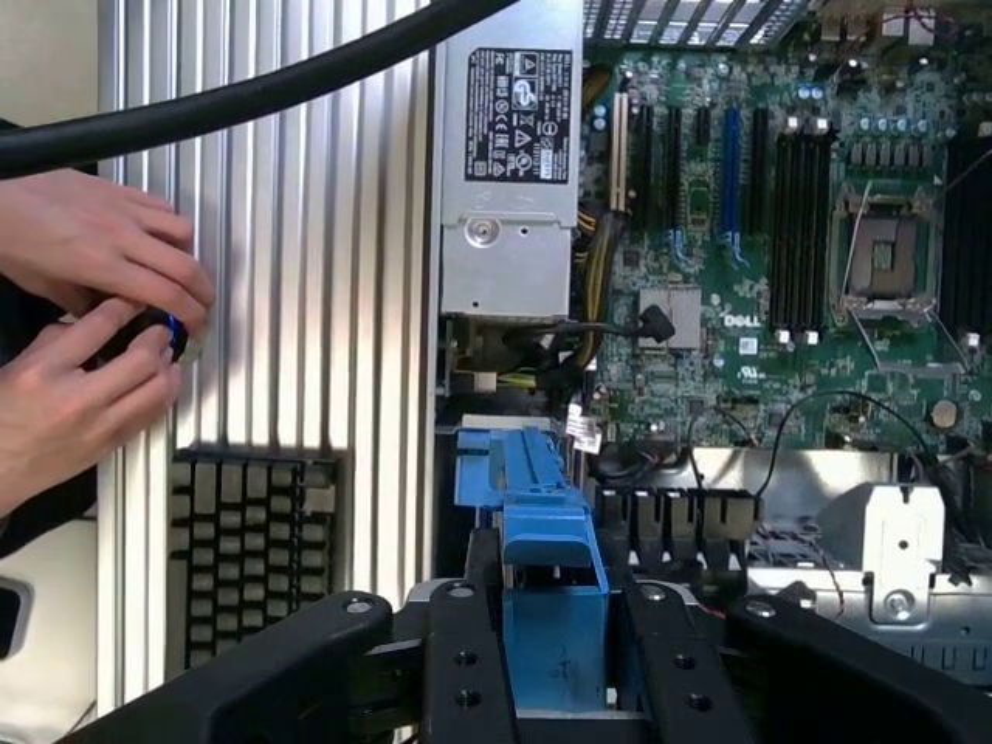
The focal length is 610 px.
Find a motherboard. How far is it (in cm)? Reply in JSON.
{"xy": [808, 179], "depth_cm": 43.5}
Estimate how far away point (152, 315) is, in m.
0.426
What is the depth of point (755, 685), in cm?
10.1
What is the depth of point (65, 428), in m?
0.364
